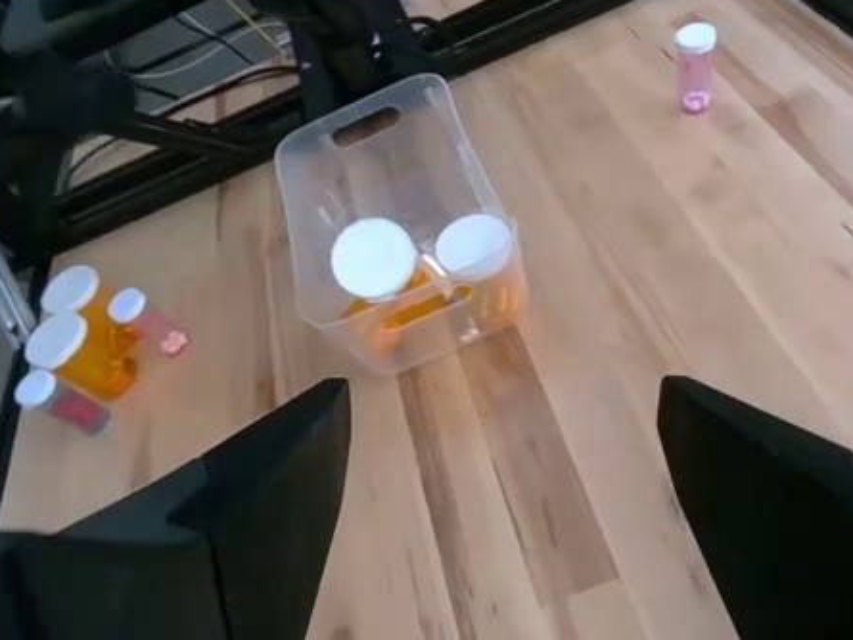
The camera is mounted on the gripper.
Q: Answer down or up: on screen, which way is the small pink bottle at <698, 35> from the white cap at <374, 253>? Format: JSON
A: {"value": "up"}
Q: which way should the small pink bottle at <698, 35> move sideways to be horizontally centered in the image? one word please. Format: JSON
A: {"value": "left"}
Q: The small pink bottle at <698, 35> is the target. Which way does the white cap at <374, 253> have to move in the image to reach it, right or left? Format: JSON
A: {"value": "right"}
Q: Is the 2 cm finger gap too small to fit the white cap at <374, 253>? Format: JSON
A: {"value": true}
